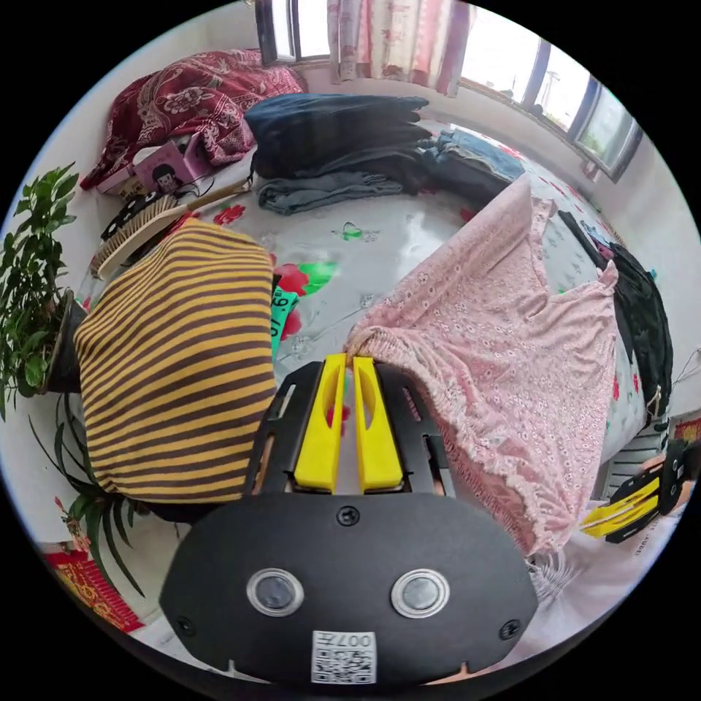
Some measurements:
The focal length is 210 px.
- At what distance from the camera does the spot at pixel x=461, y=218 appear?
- approx. 448 mm
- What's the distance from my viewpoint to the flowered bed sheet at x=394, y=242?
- approx. 406 mm
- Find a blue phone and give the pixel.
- no blue phone in view
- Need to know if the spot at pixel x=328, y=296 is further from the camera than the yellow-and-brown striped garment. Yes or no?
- yes
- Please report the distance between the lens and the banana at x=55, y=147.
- not in the image
